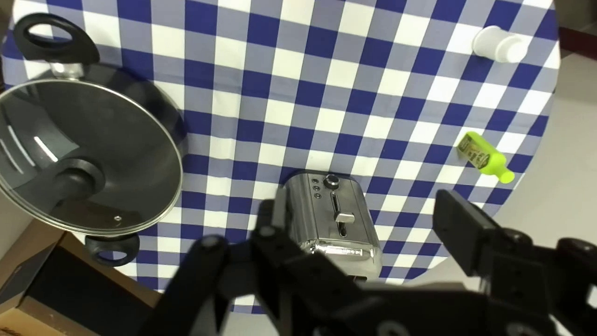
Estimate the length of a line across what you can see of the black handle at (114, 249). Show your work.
True span ≈ 8.2 cm
Endpoints: (88, 251), (139, 249)
Apparent span = √((139 - 88)² + (251 - 249)²) = 51 px
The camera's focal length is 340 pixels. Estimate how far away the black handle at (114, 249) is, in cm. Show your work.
Depth = focal length × true span / apparent span = 340 × 8.2 / 51 = 54.7 cm
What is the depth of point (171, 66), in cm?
50.9
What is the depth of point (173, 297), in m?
0.090
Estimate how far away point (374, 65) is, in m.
0.533
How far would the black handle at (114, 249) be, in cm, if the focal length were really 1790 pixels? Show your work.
Depth = focal length × true span / apparent span = 1790 × 8.2 / 51 = 287.8 cm
